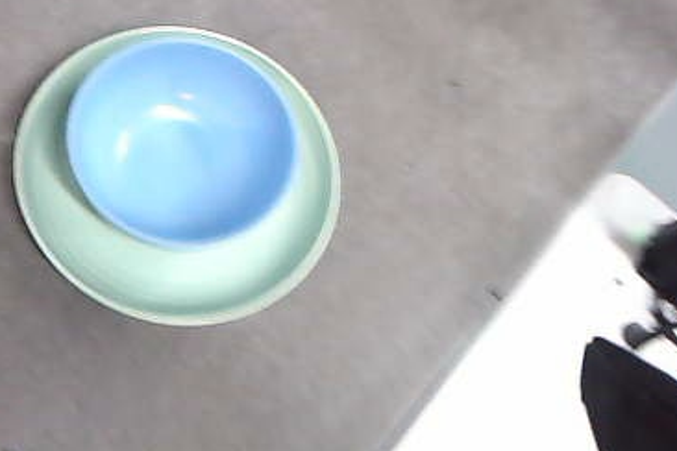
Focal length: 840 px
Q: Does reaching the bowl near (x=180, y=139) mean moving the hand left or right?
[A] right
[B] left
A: B
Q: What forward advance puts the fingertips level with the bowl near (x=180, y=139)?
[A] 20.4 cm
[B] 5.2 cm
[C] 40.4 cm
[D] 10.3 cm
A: C
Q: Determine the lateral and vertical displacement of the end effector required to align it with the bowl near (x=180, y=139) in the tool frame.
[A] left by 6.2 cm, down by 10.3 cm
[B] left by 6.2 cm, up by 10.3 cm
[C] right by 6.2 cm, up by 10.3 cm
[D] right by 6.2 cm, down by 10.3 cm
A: A
